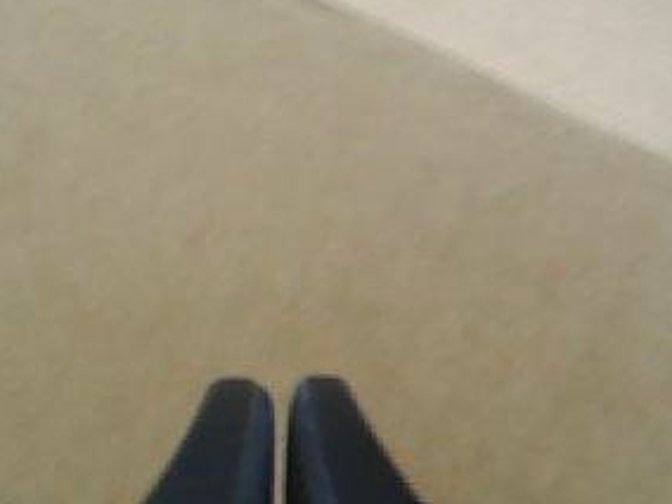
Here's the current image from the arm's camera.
Can you tell how far point (339, 479) is from the camera? (in cm)
Point (339, 479) sits about 9.7 centimetres away.

i need the depth for point (228, 474)
(in cm)
It's 9.8 centimetres away.

what depth is point (195, 460) at
(in cm)
I'd say 10.0 centimetres.

What is the depth value of point (337, 448)? (in cm)
I'd say 10.2 centimetres.

How far are point (228, 474) and point (195, 460) from each other? (in cm)
Roughly 0.4 centimetres in a straight line.

In three-dimensional space, how far apart are point (337, 448) and point (339, 479)? (in cm)
It comes to 0.5 centimetres.

